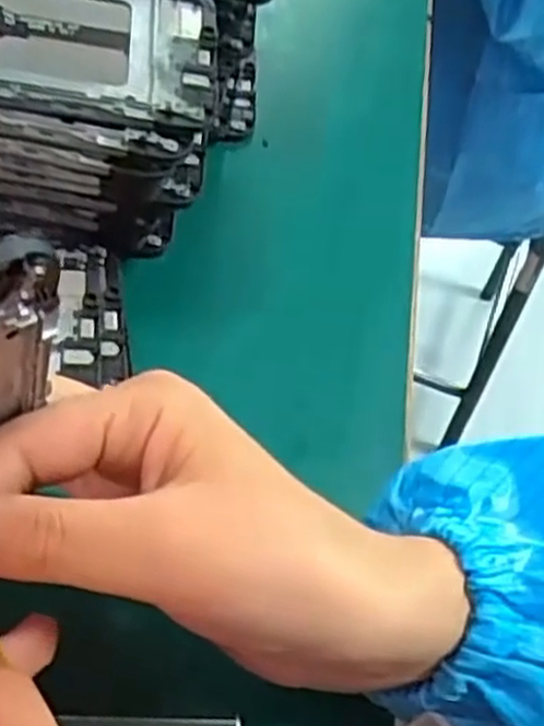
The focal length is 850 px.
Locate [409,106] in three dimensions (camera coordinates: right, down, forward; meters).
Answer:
(0.072, -0.138, 0.484)

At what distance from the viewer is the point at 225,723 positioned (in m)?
0.226

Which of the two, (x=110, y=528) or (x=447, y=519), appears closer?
(x=110, y=528)

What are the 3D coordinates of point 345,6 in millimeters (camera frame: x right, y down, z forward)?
(39, -199, 500)

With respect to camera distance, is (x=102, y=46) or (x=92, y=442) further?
(x=102, y=46)

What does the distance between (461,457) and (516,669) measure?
0.063 m

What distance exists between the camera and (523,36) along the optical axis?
2.242ft

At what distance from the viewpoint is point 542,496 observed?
256 mm

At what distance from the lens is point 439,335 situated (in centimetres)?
147.3

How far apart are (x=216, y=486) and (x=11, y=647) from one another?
0.063m

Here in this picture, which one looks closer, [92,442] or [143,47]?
[92,442]

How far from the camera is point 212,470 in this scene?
8.01 inches

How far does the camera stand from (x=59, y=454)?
0.657 feet

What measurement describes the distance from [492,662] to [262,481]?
0.078m

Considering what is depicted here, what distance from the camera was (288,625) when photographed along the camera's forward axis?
197 mm

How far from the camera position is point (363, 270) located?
480 mm

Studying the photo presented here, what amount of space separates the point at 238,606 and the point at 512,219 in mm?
780

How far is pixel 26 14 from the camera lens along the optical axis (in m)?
0.305

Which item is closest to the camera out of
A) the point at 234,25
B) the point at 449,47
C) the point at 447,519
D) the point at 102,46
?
the point at 447,519

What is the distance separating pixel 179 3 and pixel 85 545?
23.1 centimetres

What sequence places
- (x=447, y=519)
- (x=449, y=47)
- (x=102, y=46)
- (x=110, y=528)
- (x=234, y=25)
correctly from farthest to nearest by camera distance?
(x=449, y=47), (x=234, y=25), (x=102, y=46), (x=447, y=519), (x=110, y=528)

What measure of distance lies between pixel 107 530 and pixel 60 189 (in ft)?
0.540

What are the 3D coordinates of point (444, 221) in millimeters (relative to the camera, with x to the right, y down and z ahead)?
(172, -142, 909)
